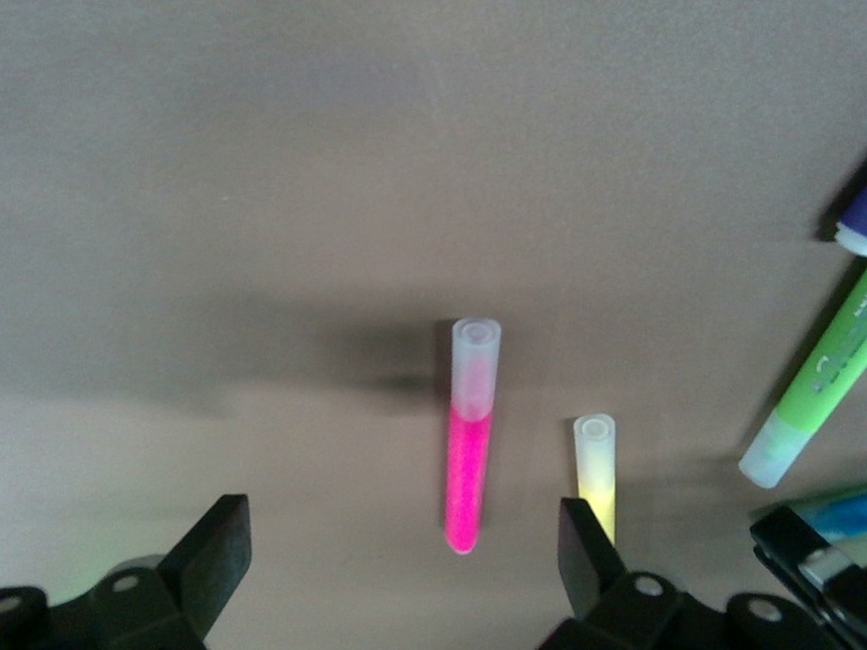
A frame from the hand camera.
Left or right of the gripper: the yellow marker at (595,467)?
Right
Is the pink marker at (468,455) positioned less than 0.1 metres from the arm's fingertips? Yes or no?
Yes
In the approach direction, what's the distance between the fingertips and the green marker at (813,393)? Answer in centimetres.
Approximately 2.6 centimetres
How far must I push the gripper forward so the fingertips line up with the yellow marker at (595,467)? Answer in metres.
Approximately 0.049 metres
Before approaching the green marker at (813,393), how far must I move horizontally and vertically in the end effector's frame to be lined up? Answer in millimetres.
Right by 145 millimetres, up by 38 millimetres
